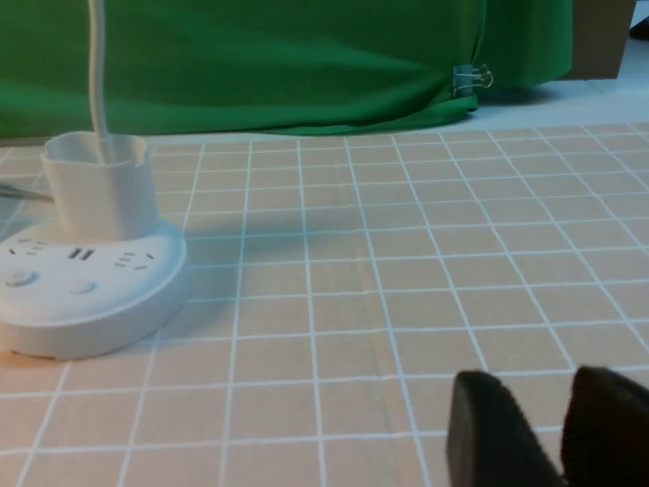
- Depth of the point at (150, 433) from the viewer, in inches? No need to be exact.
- About 12in from the camera.
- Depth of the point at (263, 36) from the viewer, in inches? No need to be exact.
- About 23in from the camera.
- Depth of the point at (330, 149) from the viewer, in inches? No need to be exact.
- About 23in from the camera.
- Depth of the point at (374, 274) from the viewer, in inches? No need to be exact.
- About 17in from the camera.
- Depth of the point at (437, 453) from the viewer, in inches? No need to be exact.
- About 12in from the camera.
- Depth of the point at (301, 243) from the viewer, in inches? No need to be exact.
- About 18in from the camera.
